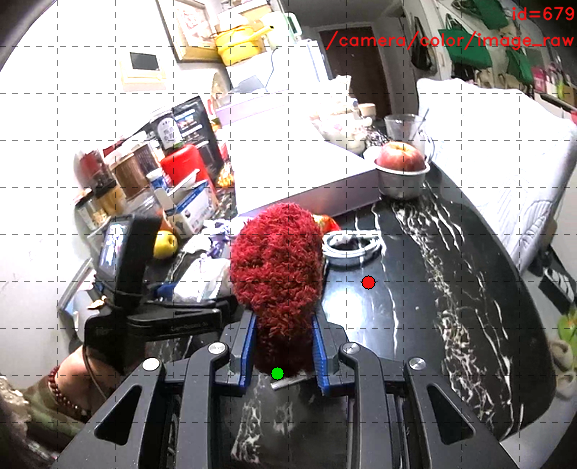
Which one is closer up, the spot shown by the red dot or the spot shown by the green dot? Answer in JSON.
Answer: {"answer": "spot shown by the green dot"}
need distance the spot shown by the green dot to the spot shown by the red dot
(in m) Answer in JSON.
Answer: {"answer_m": 0.15}
